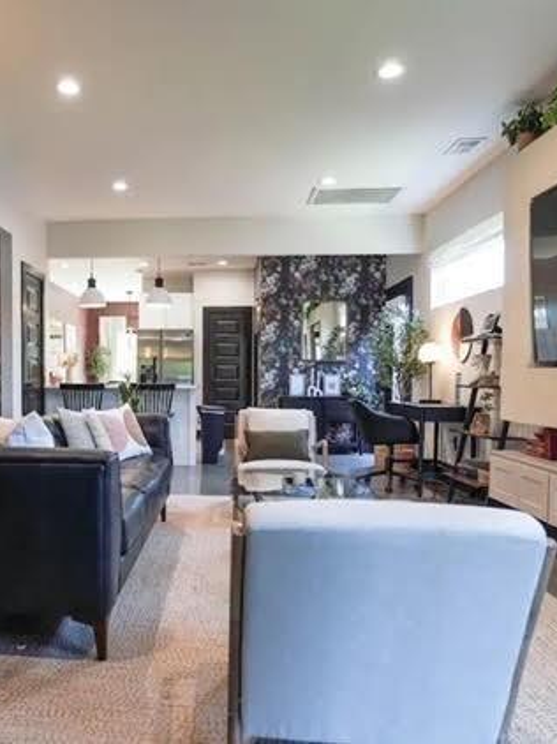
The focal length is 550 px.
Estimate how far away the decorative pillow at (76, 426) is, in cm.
372.3
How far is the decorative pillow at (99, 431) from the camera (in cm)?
383.4
